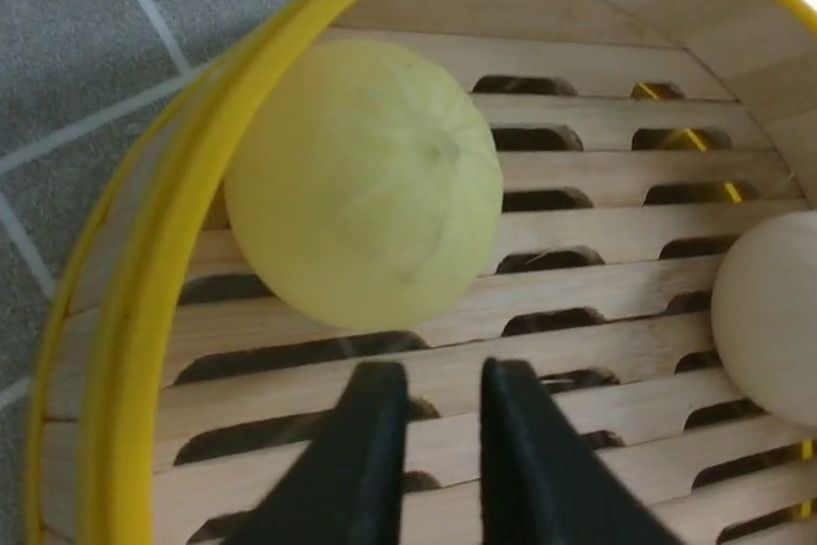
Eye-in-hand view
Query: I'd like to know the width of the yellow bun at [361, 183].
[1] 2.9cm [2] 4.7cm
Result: 2
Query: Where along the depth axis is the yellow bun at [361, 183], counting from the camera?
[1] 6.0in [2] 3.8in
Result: 1
